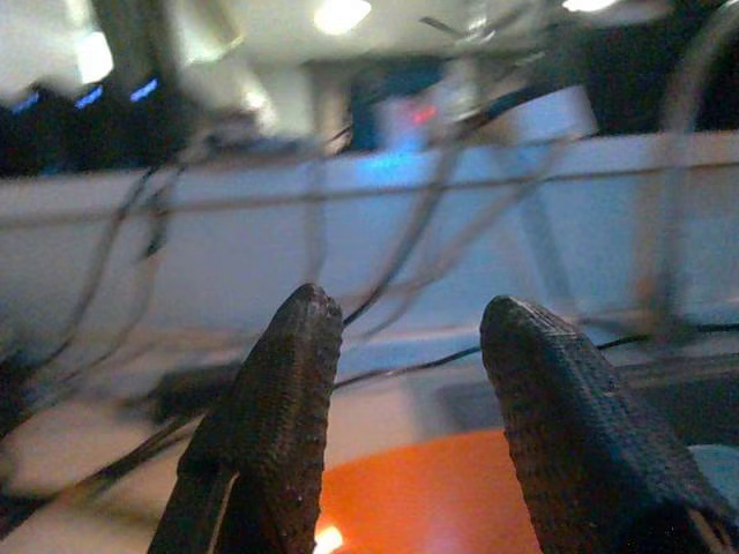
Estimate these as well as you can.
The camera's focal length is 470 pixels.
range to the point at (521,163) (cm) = 47.1
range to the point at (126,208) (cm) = 45.5
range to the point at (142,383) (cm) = 47.6
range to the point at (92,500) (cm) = 33.9
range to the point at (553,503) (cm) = 6.8
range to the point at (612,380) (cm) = 6.7
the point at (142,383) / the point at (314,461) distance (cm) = 46.6
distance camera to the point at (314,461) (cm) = 7.3
